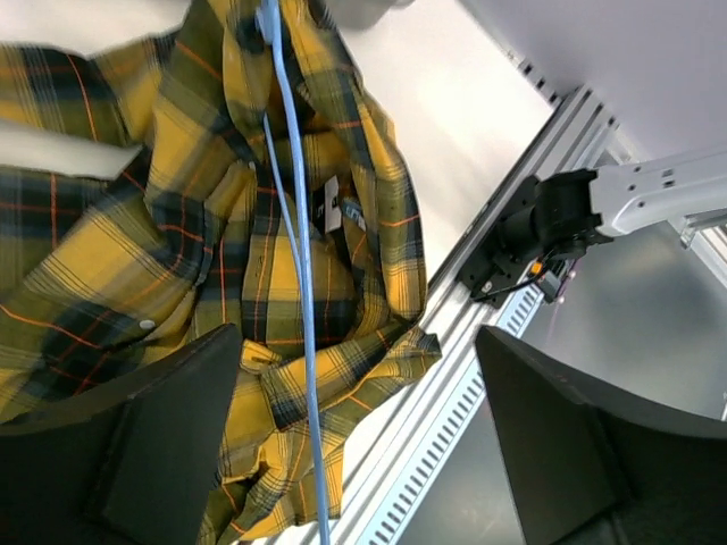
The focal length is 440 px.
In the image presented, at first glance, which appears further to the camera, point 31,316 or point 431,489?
point 431,489

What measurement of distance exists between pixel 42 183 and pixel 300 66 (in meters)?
0.247

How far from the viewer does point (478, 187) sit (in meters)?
0.587

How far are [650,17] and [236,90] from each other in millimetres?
572

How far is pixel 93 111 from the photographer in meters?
0.400

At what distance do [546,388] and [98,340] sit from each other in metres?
0.383

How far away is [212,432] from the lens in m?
0.122

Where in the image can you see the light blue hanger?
(304, 283)

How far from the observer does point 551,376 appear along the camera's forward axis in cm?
9.7

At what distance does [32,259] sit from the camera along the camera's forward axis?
1.189 feet

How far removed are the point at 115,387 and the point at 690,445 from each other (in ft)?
0.323

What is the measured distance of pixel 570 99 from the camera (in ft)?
2.245

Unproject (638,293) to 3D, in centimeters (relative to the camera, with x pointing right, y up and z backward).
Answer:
(41.5, -2.6, -66.6)

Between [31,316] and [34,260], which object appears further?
[34,260]

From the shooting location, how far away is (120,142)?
0.423 m

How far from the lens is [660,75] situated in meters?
0.617

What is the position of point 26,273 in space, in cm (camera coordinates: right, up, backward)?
(-27.8, 0.3, -35.9)

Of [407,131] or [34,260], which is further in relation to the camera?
[407,131]
